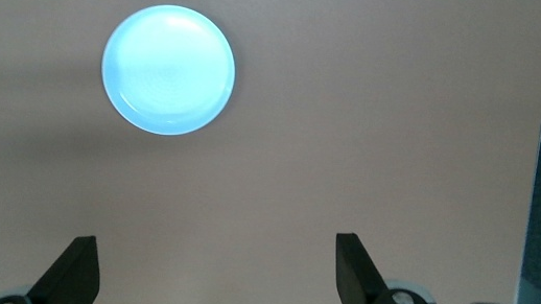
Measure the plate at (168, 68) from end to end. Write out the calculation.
Physical size ≈ 18.9 cm
Endpoints: (101, 70), (235, 70)
Size in pixels = 235 − 101 = 134 px
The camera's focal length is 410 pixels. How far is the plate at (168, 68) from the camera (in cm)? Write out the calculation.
Depth = focal length × physical size ÷ size in pixels = 410 × 18.9 ÷ 134 = 57.8 cm
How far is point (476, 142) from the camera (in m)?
0.672
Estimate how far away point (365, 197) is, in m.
0.666
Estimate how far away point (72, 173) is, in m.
0.602
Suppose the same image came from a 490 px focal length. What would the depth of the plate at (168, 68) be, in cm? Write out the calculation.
Depth = focal length × physical size ÷ size in pixels = 490 × 18.9 ÷ 134 = 69.1 cm
